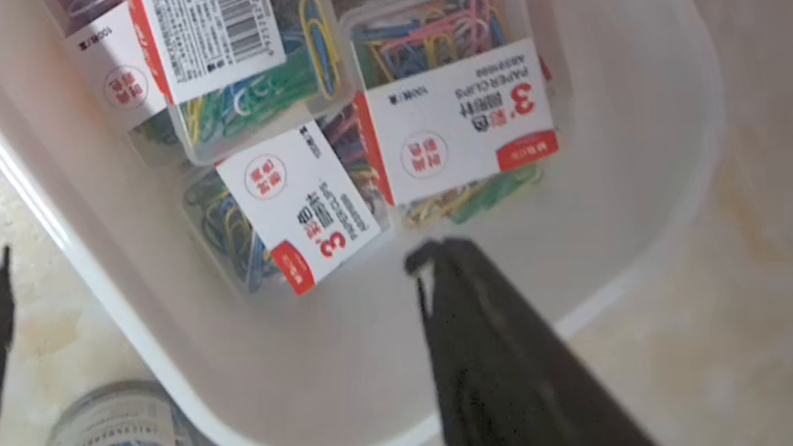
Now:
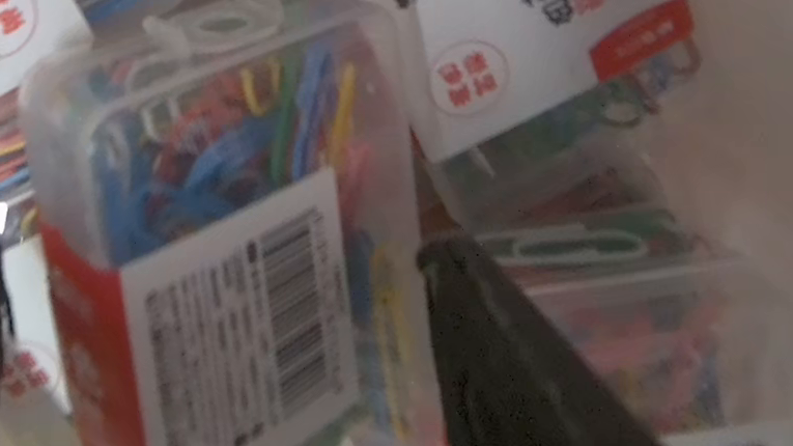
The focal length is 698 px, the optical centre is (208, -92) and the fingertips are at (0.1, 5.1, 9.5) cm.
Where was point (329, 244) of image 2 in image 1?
out of view
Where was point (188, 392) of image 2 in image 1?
[177, 39]
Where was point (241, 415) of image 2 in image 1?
[209, 55]
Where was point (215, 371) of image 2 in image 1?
[191, 31]
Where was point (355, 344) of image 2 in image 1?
[280, 33]
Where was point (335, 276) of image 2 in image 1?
out of view
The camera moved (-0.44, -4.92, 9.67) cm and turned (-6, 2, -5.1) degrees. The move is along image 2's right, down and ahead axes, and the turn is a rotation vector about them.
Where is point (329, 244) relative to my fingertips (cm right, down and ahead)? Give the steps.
Match in image 1: out of view, so can't triangulate
Estimated depth ≈ 9.4 cm
Right of the camera ≈ 1.6 cm
Down from the camera ≈ 4.2 cm
Offset = (right, down, depth) − fingertips = (1.6, 4.2, 9.4) − (0.1, 5.1, 9.5) = (1.5, -0.9, -0.1) cm
Would closing now pinch that exact spot? yes
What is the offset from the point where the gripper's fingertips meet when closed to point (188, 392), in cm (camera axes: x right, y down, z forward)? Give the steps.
Match in image 1: (177, 39)
Lens distortion: small
Without the rotation = (177, 39) rotated by (6, -2, 5.1) degrees = (145, -39)
Disparity in y = -39 − 392 = -431 px
Pixels from centre = -39 − (-92) = 53 px
Depth = (focal length × move down − pixels from centre × move ahead) / disparity = (698 × (-4.92) − 53 × 9.67) / (-431) = (-3434.16 − 512.51) / (-431) = -3946.67 / (-431) = 9.2 cm
Right of the camera ≈ -0.3 cm
Down from the camera ≈ 5.9 cm
Offset = (right, down, depth) − fingertips = (-0.3, 5.9, 9.2) − (0.1, 5.1, 9.5) = (-0.4, 0.8, -0.3) cm
Would closing now pinch that exact spot? yes
